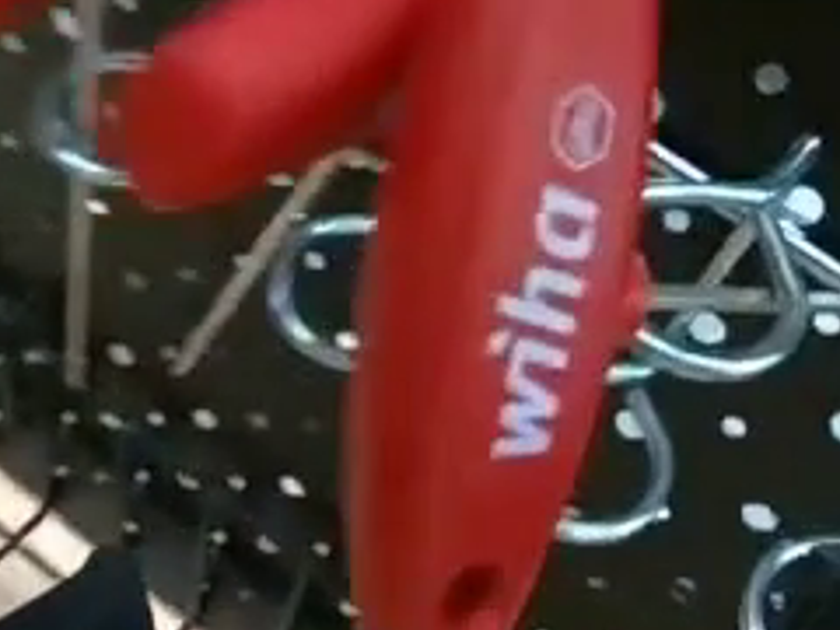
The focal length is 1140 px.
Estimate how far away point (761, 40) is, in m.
0.127
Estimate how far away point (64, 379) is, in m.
0.277
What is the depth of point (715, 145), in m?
0.138
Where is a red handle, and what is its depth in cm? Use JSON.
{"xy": [502, 285], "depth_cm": 10.2}
